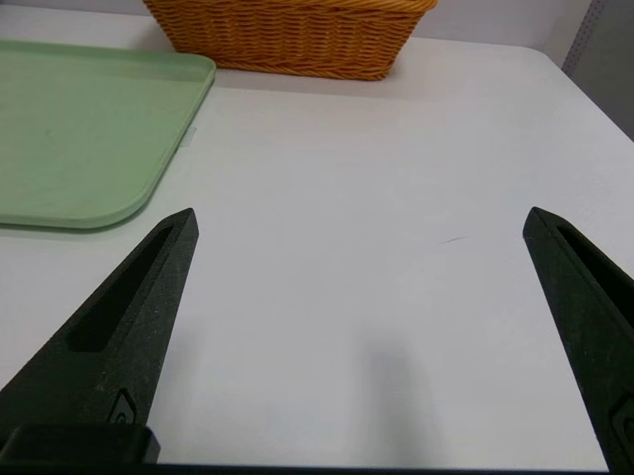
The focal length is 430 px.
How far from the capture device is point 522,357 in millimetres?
213

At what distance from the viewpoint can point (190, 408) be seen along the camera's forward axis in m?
0.18

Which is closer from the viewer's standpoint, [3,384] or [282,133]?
[3,384]

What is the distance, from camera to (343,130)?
0.37 meters

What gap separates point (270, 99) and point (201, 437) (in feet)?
1.03

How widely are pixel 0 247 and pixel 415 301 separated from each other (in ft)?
0.78

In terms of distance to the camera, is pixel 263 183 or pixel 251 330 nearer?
pixel 251 330

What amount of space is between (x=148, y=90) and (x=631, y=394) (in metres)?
0.42

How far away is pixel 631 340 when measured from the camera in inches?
2.89

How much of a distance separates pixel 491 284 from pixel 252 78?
31.9 centimetres

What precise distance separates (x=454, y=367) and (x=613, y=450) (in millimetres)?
132

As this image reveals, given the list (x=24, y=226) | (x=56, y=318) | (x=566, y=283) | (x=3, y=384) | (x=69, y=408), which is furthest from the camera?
(x=24, y=226)

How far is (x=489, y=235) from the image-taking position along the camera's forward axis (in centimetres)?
27.9

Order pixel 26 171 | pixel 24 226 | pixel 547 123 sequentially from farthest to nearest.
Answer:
pixel 547 123 → pixel 26 171 → pixel 24 226

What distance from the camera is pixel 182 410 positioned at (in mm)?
183

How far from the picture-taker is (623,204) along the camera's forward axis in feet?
1.03

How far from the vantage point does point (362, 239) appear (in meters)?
0.27

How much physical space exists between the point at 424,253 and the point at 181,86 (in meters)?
0.29

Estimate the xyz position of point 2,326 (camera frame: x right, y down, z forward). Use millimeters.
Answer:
(-152, 43, 207)

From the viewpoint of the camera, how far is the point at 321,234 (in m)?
0.27

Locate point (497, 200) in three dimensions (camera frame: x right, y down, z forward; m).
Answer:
(0.131, -0.027, 0.308)

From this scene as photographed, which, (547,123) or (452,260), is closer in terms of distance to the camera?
(452,260)

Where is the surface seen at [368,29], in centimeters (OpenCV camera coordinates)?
(4.8, -19.6, 40.1)
